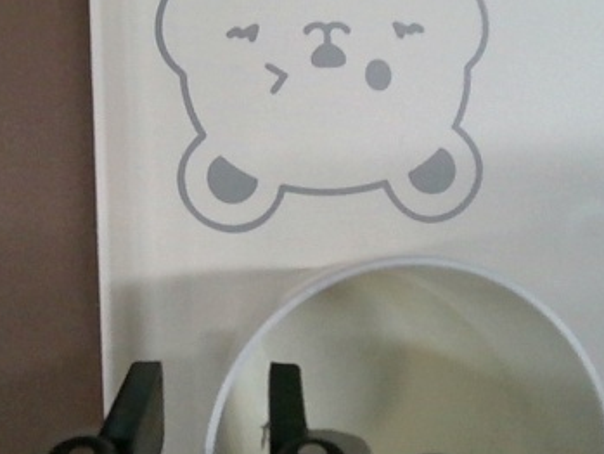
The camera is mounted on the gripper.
Query: The spot at pixel (499, 376) and the spot at pixel (32, 286): distance?
(1) 0.271 m
(2) 0.191 m
(3) 0.385 m
(4) 0.134 m
Result: (4) 0.134 m
Query: I want to know how far the spot at pixel (499, 376) is from the camera.
(1) 0.185 m
(2) 0.118 m
Result: (1) 0.185 m
Query: Is distance camera to the spot at pixel (523, 189) smaller than 0.34 m?
(1) No
(2) Yes
Result: (2) Yes
Query: Quick check: how far is the spot at pixel (551, 146) from the spot at pixel (96, 255)?
(1) 0.067 m
(2) 0.146 m
Result: (2) 0.146 m
Query: How far away from the viewer does the spot at pixel (32, 286) sit?
(1) 0.196 m
(2) 0.101 m
Result: (1) 0.196 m
Query: What's the camera's distance to the spot at pixel (208, 239)?
(1) 0.201 m
(2) 0.382 m
Result: (1) 0.201 m
